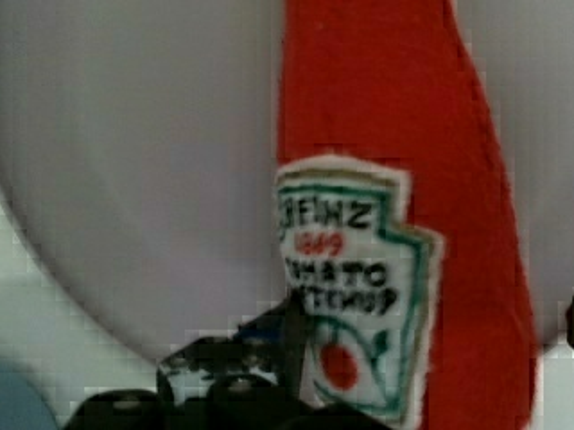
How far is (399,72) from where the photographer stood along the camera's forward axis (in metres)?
0.154

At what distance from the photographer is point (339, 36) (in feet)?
0.507

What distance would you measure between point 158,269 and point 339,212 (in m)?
0.076

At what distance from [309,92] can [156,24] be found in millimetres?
65

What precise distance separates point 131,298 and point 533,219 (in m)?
0.141

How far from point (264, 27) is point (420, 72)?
60 millimetres

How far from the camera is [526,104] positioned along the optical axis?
7.21 inches

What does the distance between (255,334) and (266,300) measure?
0.223 feet

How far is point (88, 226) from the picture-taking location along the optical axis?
19.6cm

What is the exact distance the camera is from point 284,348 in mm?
120

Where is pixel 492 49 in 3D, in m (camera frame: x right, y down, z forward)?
(0.070, -0.057, 0.184)

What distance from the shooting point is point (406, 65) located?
154 millimetres

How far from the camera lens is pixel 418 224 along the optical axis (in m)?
0.153

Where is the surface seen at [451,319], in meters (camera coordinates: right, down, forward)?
(0.047, 0.030, 0.156)

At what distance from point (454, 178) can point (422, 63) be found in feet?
0.111

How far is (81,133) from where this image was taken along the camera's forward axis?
0.193 metres

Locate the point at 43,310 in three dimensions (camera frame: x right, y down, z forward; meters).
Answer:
(-0.088, 0.035, 0.208)

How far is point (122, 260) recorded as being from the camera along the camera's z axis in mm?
196
